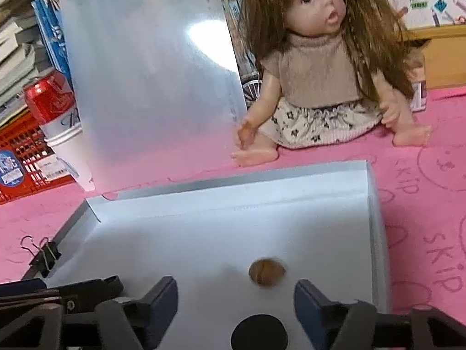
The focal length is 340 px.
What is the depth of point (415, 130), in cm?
29.5
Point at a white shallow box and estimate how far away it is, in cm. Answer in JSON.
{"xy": [317, 219], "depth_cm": 26.1}
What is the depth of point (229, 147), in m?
0.393
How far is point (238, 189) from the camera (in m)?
0.301
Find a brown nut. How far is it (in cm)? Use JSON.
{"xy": [264, 271], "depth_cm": 22.6}
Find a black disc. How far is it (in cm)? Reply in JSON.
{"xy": [259, 339], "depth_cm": 18.9}
